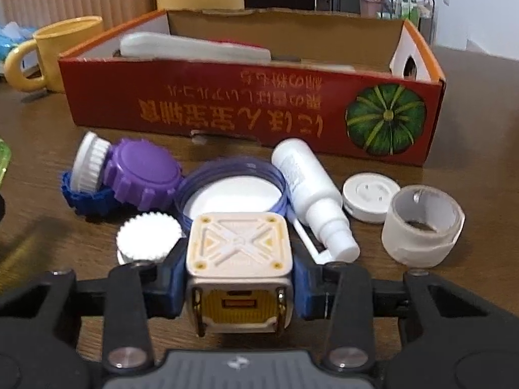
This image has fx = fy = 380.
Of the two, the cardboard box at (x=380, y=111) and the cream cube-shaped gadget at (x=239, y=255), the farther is the cardboard box.
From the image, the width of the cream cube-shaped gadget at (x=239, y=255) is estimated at 3.1 cm.
